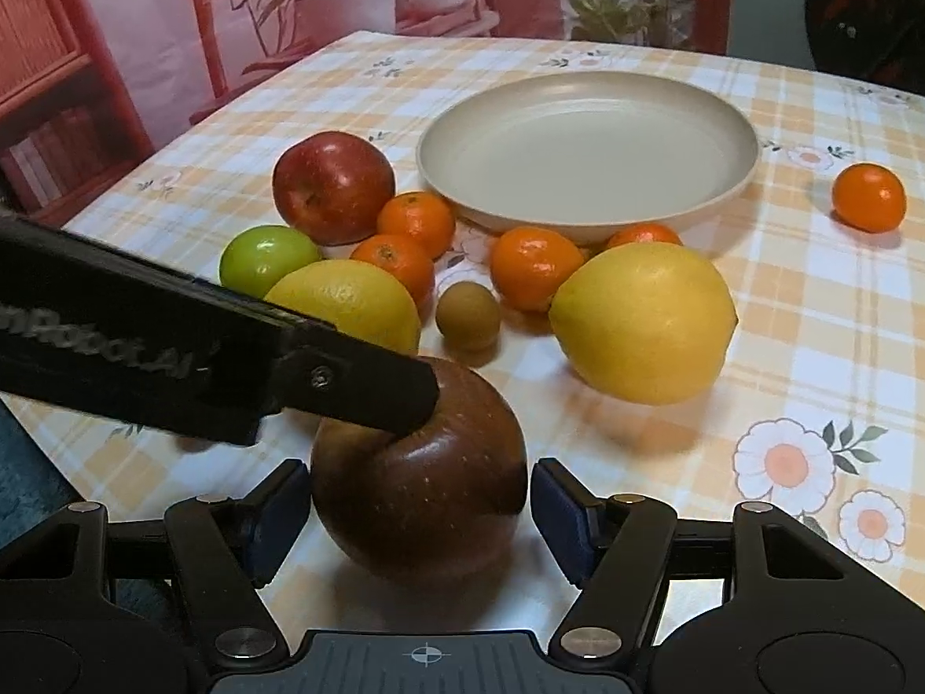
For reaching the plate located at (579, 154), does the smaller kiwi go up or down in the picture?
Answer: up
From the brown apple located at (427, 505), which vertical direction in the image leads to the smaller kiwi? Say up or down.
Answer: up
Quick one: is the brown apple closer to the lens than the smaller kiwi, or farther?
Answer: closer
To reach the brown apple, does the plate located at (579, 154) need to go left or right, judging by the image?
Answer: left
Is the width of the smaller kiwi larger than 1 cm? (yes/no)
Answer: yes
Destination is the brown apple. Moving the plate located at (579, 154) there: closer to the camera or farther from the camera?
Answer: closer
